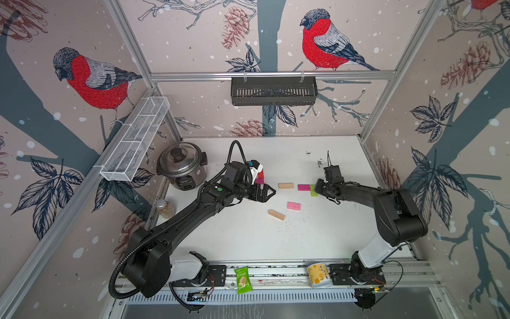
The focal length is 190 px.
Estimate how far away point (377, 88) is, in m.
1.022
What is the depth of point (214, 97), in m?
1.076
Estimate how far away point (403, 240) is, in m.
0.475
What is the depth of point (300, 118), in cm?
118.6
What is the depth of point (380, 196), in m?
0.505
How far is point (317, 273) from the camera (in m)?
0.699
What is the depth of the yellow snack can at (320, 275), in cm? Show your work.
Edge pixels: (309, 275), (330, 275)
True size ≈ 7.7 cm
Apparent size = 330 - 309 = 21 px
Distance = focal length * true size / apparent size = 190 * 7.7 / 21 = 69.7 cm
